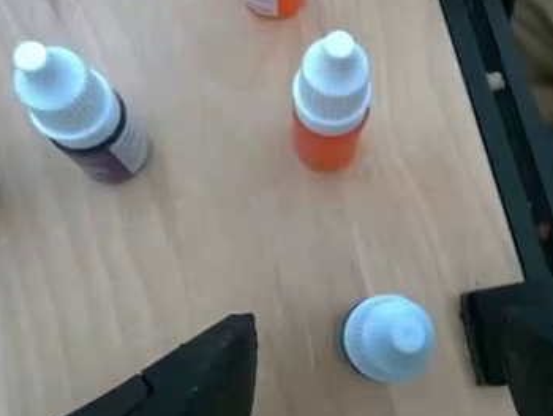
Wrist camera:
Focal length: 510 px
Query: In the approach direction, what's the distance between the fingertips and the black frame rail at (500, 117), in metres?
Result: 0.059 metres
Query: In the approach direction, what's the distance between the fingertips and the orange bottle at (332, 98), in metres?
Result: 0.013 metres
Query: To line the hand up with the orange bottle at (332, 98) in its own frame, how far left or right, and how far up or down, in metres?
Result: left 0.009 metres; up 0.045 metres
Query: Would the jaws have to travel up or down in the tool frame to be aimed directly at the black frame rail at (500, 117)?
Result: up
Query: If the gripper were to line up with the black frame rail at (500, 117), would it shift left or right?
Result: right
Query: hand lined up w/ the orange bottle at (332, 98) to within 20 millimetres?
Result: no
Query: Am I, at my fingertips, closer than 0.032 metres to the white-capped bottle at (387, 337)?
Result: yes
